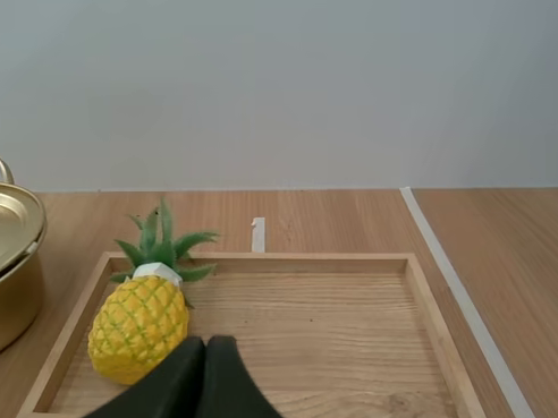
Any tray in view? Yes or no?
Yes
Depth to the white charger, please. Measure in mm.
Can't see any white charger
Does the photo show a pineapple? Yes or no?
Yes
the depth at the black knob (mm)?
Black knob not found
